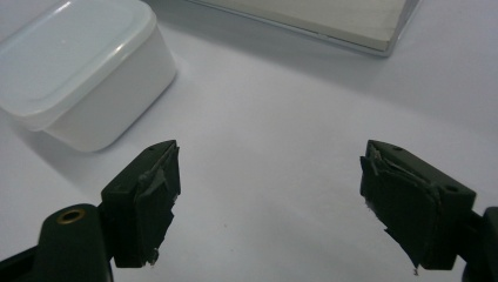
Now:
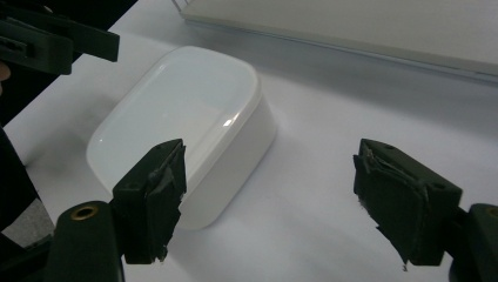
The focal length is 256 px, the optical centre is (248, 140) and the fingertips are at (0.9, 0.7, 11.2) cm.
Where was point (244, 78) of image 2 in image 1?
[137, 10]
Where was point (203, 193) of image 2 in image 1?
[84, 115]
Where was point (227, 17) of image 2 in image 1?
out of view
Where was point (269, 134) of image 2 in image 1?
[166, 74]
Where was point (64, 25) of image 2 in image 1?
out of view
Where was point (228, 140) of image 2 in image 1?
[110, 68]
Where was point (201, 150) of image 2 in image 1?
[82, 75]
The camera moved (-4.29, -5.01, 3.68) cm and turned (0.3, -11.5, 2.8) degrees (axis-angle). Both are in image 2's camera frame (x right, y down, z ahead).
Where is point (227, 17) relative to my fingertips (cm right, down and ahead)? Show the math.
In image 1: out of view, so can't triangulate
Depth by eye ≈ 30.5 cm
Right of the camera ≈ -2.6 cm
Down from the camera ≈ -14.8 cm
From the fingertips = (right, down, depth) − fingertips = (-2.6, -14.8, 30.5) − (0.9, 0.7, 11.2) = (-3.5, -15.5, 19.3) cm
Between the fingers? no
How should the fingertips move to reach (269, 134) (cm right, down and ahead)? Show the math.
In image 1: (166, 74)
Lens distortion: small
Corrected for the turn = (166, 74) rotated by (-0.3, 11.5, -2.8) degrees = (217, 81)
Disparity in y = 81 − 134 = -53 px
Pixels from centre = 81 − 140 = -59 px
Depth = (focal length × move down − pixels from centre × move ahead) ÷ disparity = (256 × (-5.01) − (-59) × 3.68) ÷ (-53) = (-1282.56 − (-217.12)) ÷ (-53) = -1065.44 ÷ (-53) = 20.1 cm
Right of the camera = (x − centre x) × depth ÷ focal length = (269 − 248) × 20.1 ÷ 256 = 1.6 cm
Down from the camera = (y − centre y) × depth ÷ focal length = (134 − 140) × 20.1 ÷ 256 = -0.5 cm
From the fingertips = (right, down, depth) − fingertips = (1.6, -0.5, 20.1) − (0.9, 0.7, 11.2) = (0.7, -1.2, 8.9) cm
Between the fingers? no
